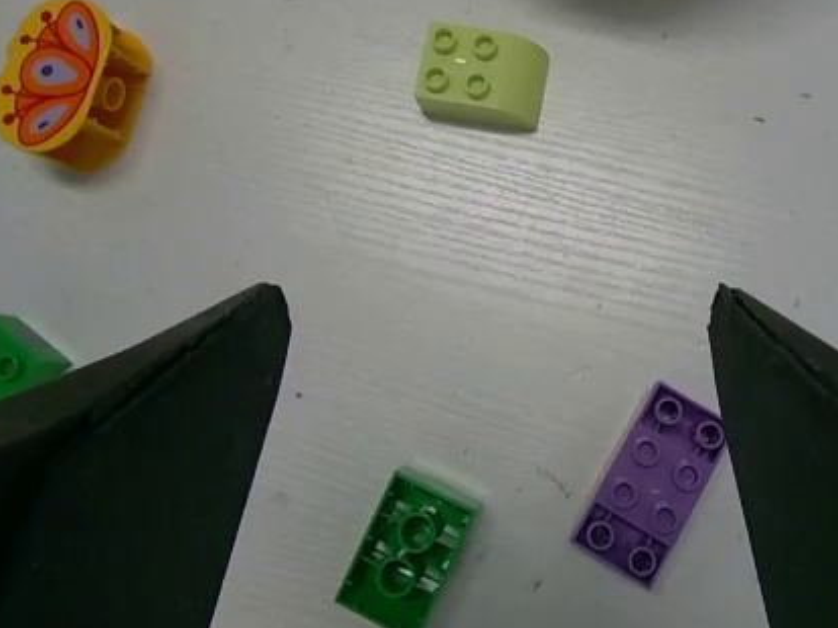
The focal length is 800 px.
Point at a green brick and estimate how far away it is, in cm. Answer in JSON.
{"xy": [411, 545], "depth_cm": 27.1}
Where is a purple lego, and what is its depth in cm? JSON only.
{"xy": [662, 464], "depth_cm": 27.5}
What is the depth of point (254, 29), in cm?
33.3
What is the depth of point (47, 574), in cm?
7.7
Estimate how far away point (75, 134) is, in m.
0.296
